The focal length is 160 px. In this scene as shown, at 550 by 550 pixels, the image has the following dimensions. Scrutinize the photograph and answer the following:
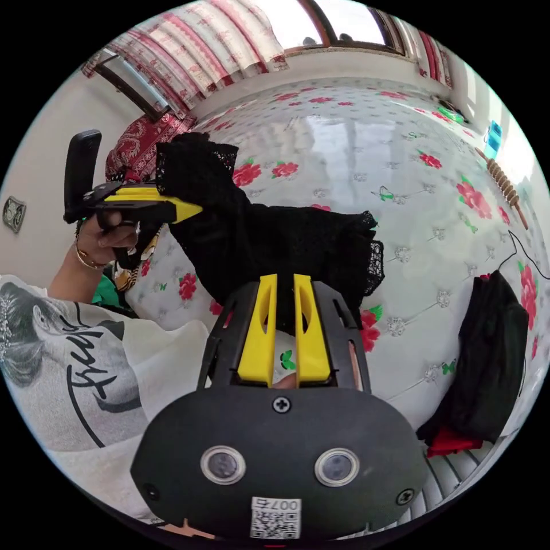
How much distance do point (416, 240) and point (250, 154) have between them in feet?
2.277

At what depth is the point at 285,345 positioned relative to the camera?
309 millimetres

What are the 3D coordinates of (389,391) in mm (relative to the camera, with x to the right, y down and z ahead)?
(209, 201, 212)

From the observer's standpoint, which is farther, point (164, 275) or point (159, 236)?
point (159, 236)

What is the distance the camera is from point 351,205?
1.130ft

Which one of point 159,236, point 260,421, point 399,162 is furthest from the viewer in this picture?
point 159,236

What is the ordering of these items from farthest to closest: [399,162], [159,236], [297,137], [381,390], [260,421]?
[159,236]
[297,137]
[399,162]
[381,390]
[260,421]

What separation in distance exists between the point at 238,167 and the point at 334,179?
16.21 inches

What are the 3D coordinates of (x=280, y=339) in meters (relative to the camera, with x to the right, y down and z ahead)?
(0.008, 0.116, 0.316)

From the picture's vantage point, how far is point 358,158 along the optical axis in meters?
0.377

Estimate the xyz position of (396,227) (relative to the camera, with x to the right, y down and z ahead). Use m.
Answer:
(0.271, -0.123, 0.291)

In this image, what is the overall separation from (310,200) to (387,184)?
222 millimetres

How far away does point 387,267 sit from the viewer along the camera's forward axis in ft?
0.922

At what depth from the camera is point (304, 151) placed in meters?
0.461

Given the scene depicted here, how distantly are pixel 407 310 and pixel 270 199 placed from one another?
1.458ft

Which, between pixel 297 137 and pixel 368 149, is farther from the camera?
pixel 297 137

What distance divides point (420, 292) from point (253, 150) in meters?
0.788

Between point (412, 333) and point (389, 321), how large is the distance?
5.5 cm

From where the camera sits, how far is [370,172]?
351mm

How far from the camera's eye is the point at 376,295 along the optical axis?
0.275 m

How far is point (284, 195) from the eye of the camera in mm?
423

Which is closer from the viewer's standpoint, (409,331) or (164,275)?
(409,331)

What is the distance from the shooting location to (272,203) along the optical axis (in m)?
0.429
